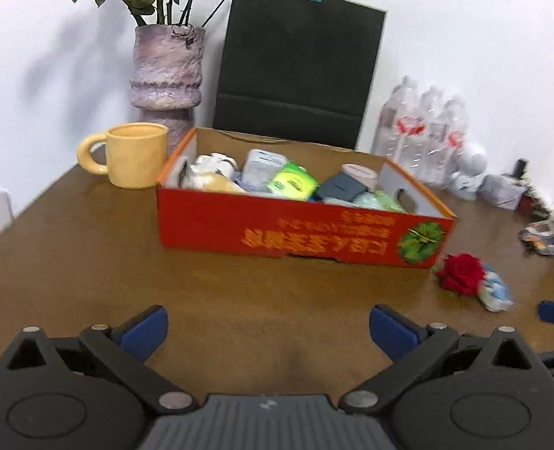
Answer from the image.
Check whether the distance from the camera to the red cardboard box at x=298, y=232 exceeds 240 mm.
Yes
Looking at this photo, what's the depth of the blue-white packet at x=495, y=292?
From the viewpoint of this photo, the blue-white packet at x=495, y=292 is 298 mm away.
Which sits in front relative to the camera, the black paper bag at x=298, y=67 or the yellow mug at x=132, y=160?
Between the black paper bag at x=298, y=67 and the yellow mug at x=132, y=160, the one closer to the camera is the yellow mug.
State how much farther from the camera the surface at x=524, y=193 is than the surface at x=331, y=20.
The camera's distance to the surface at x=524, y=193 is greater than its distance to the surface at x=331, y=20 by 258 mm.
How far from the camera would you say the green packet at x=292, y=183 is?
By my estimate, the green packet at x=292, y=183 is 387 mm from the camera.
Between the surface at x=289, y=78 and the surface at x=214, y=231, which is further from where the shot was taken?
Comparing the surface at x=289, y=78 and the surface at x=214, y=231, the more distant object is the surface at x=289, y=78.
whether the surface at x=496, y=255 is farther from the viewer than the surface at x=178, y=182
Yes
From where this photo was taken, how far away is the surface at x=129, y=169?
Along the camera's viewing axis, the surface at x=129, y=169 is 392 mm out.
